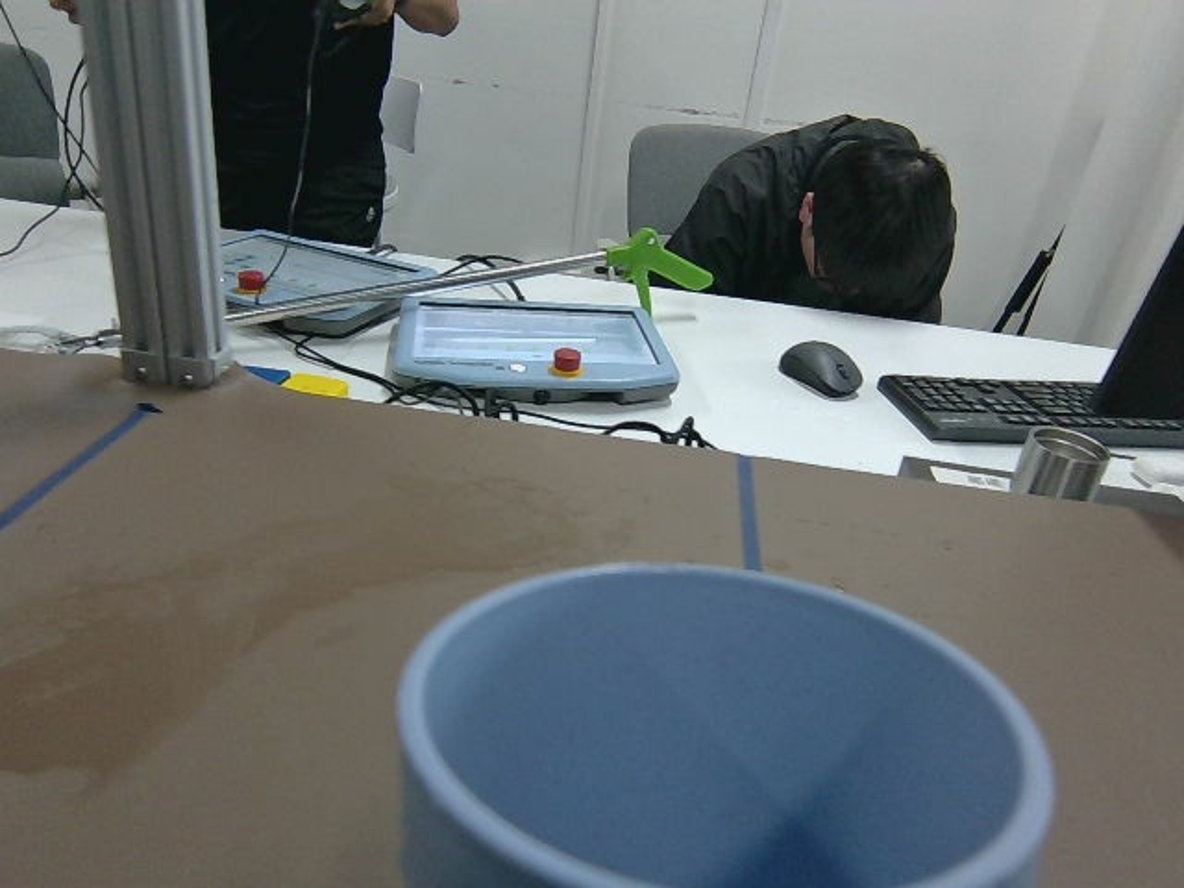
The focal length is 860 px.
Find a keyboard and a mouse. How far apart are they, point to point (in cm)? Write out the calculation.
Keyboard: at (985, 411), depth ~ 93.6 cm
Mouse: at (824, 369), depth ~ 98.6 cm
Difference in the image plane ~ 17.0 cm
Depth difference = 98.6 - 93.6 = 5.0 cm
Total distance = sqrt(difference in the image plane**2 + depth difference**2) = sqrt(17.0**2 + 5.0**2) = 17.7 cm
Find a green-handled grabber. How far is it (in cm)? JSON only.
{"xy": [642, 254], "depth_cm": 107.8}
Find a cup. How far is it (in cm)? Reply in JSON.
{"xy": [1062, 463], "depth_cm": 62.4}
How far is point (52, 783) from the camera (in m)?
0.314
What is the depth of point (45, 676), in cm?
35.8
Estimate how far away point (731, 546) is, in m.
0.503
